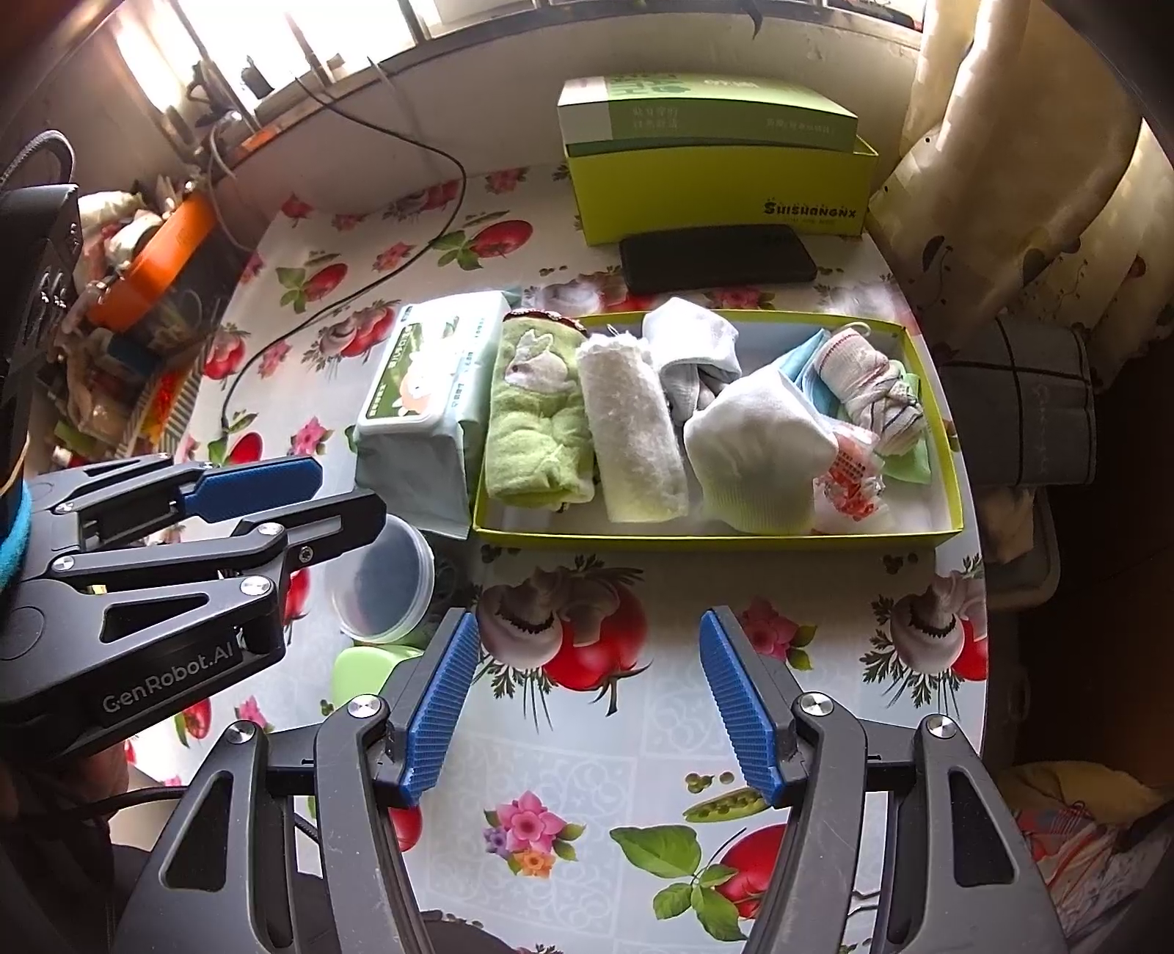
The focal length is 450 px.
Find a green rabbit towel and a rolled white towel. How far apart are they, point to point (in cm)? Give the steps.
Green rabbit towel: at (540, 419), depth ≈ 24.6 cm
Rolled white towel: at (639, 441), depth ≈ 23.2 cm
Difference across the image ≈ 5.5 cm
Depth difference = 24.6 - 23.2 = 1.4 cm
Total distance = √(difference across the image² + depth difference²) = √(5.5² + 1.4²) = 5.7 cm
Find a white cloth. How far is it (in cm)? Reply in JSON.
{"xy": [764, 456], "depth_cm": 20.5}
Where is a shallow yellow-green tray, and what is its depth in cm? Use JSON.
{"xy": [698, 541], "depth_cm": 22.4}
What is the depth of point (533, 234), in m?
0.399
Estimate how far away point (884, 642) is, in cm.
20.8
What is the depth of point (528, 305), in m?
0.353
